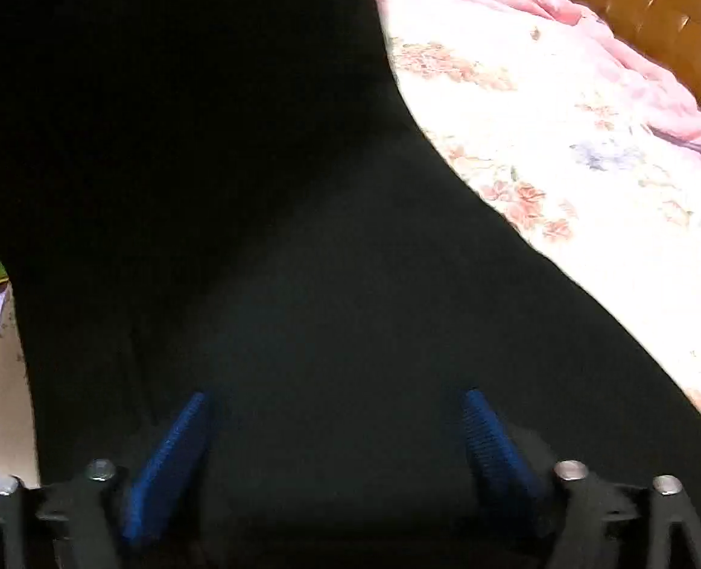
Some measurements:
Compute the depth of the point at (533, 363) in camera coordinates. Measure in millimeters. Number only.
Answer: 124
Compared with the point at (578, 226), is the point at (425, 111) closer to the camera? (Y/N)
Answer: N
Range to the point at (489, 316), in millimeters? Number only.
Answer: 133
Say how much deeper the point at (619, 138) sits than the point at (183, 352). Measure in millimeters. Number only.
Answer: 170
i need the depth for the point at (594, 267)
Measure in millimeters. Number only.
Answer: 179
